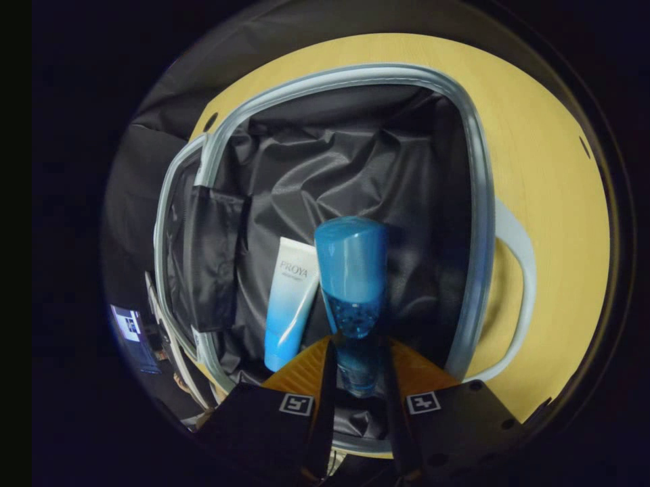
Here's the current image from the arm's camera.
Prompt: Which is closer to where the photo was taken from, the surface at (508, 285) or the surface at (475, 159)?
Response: The closer one is the surface at (475, 159).

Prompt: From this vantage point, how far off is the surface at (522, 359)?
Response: 114 mm, roughly.

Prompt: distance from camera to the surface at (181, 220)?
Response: That's 315 mm.

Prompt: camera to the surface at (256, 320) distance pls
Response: 230 mm from the camera.

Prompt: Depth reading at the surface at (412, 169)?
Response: Depth: 146 mm.

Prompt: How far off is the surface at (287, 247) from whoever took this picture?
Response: About 205 mm from the camera.

